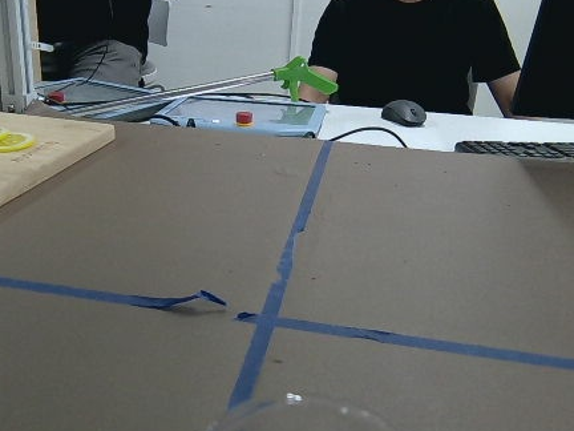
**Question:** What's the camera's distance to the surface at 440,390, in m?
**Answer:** 0.311

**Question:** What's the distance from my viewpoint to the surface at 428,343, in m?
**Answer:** 0.348

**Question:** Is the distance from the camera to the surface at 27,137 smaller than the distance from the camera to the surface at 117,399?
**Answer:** Nope.

